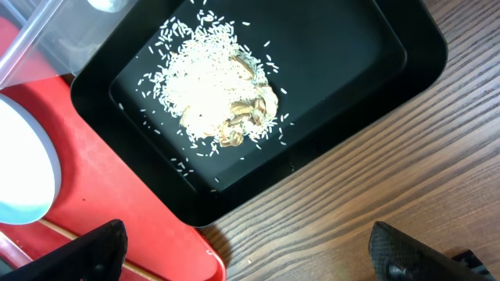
Relative to the black tray at pixel (358, 51), the gripper is on the left.
Horizontal move in the image needed to bring the black tray at pixel (358, 51) to the red tray at pixel (105, 194): left.
The red tray at pixel (105, 194) is the target; the vertical direction the black tray at pixel (358, 51) needs to travel in the image is down.
